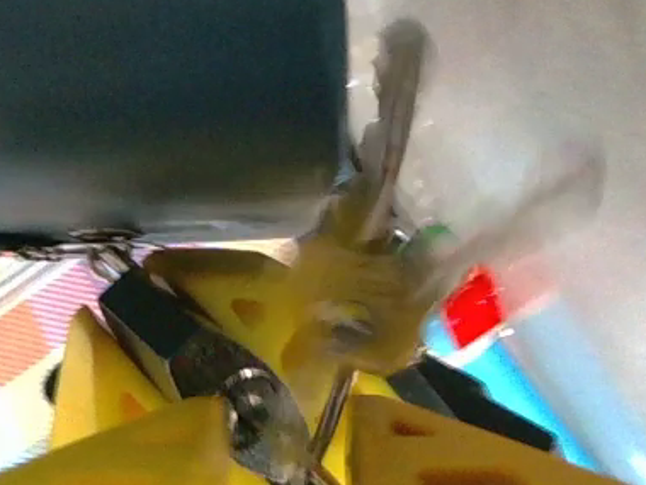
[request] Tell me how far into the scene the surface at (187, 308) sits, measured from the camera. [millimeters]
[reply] 105 millimeters
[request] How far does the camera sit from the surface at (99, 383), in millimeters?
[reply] 104 millimeters
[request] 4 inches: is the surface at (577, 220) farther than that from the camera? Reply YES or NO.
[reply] YES
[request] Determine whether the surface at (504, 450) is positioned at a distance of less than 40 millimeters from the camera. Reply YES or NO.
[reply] NO
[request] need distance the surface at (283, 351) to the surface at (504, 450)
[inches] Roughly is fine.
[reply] 2 inches
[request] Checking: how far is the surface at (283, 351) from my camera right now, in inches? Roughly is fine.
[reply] 4 inches
